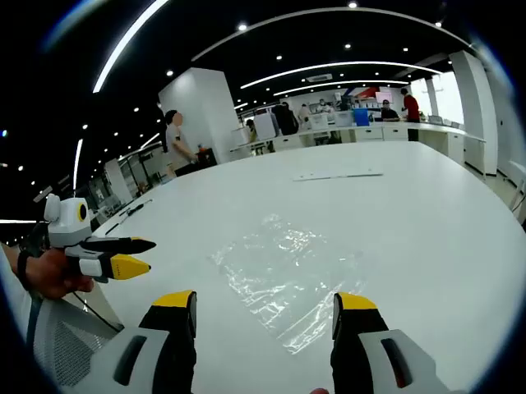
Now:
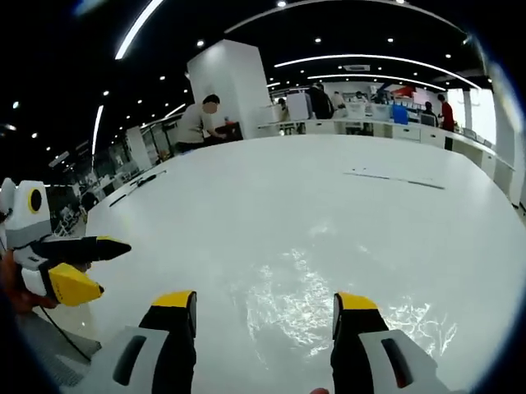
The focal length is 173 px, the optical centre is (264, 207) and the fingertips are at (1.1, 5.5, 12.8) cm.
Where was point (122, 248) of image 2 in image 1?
[149, 245]
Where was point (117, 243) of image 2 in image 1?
[147, 241]
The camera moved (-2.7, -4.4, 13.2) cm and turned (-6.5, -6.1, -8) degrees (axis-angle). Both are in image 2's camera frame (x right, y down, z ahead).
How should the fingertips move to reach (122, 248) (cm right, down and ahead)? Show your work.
Same point in image 1: (149, 245)
Lens distortion: too large to triangulate
Depth ≈ 15.0 cm
Right of the camera ≈ -16.7 cm
Down from the camera ≈ 4.8 cm
From the fingertips = (right, down, depth) - fingertips = (-16.7, 4.8, 15.0) - (1.1, 5.5, 12.8) = (-17.8, -0.7, 2.2) cm
Would closing now pinch that exact spot? no
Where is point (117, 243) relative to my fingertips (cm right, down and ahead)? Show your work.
Same point in image 1: (147, 241)
Lens distortion: too large to triangulate
Depth ≈ 14.6 cm
Right of the camera ≈ -17.1 cm
Down from the camera ≈ 4.2 cm
From the fingertips = (right, down, depth) - fingertips = (-17.1, 4.2, 14.6) - (1.1, 5.5, 12.8) = (-18.2, -1.3, 1.8) cm
Would closing now pinch that exact spot? no
